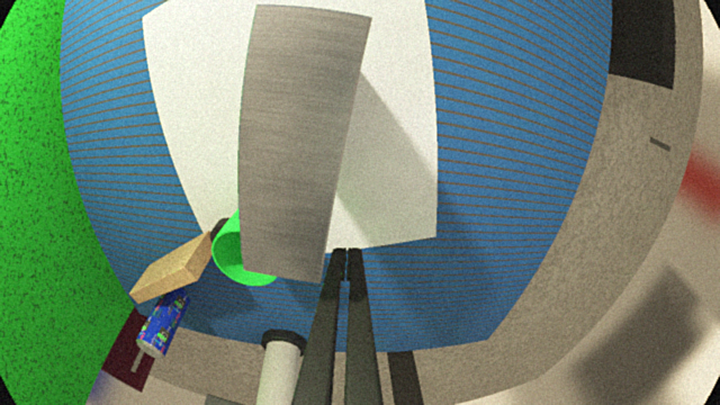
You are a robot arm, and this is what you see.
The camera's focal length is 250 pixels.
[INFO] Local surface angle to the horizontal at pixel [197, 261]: 90°
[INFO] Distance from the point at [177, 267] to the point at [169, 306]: 14 cm
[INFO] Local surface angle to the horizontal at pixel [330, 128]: 0°
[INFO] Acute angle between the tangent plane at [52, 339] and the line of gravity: 0°
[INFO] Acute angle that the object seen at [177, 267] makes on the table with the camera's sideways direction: 25°
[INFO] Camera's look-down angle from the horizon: 61°
